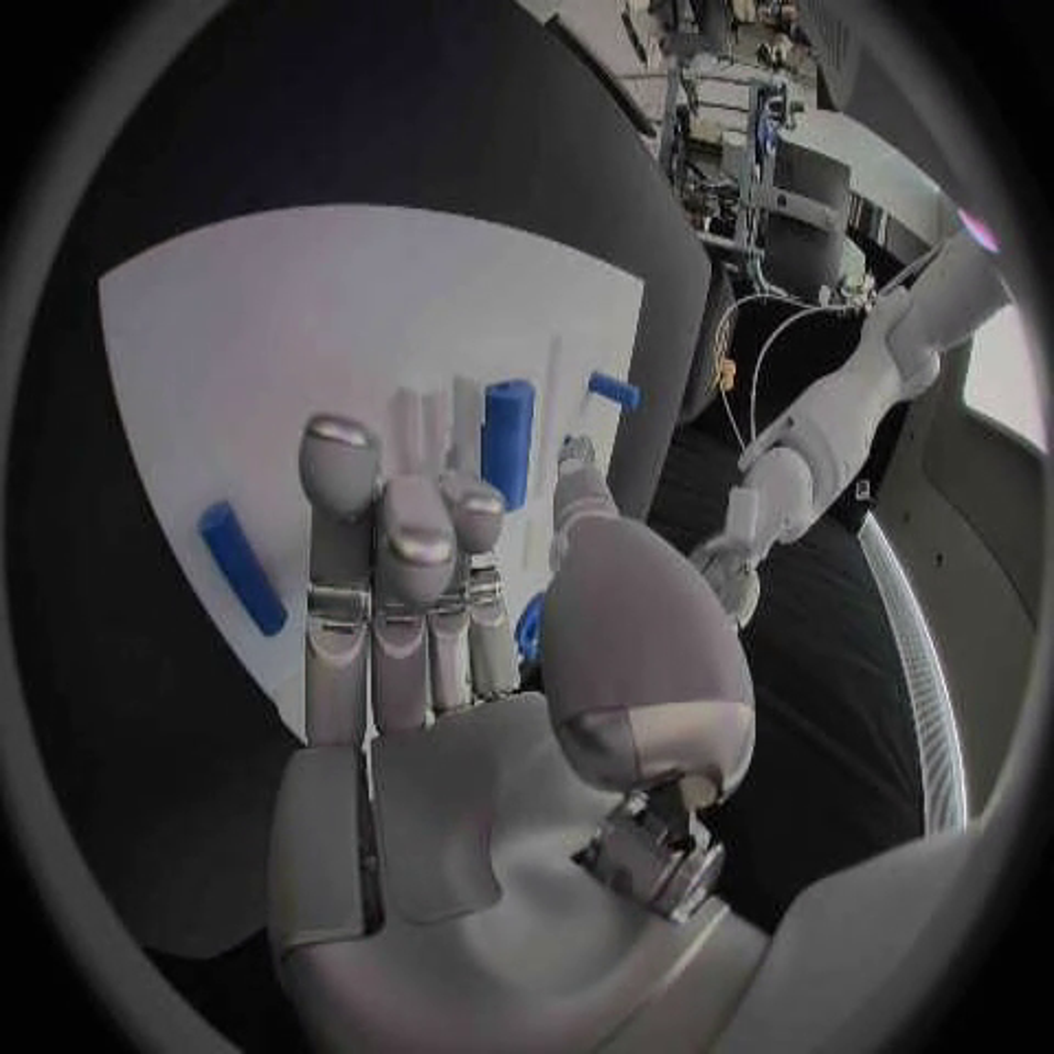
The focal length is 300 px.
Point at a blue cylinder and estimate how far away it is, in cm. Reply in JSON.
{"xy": [508, 442], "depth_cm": 15.6}
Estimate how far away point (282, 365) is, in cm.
8.4
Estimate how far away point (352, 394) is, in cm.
11.2
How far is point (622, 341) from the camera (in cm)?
27.5
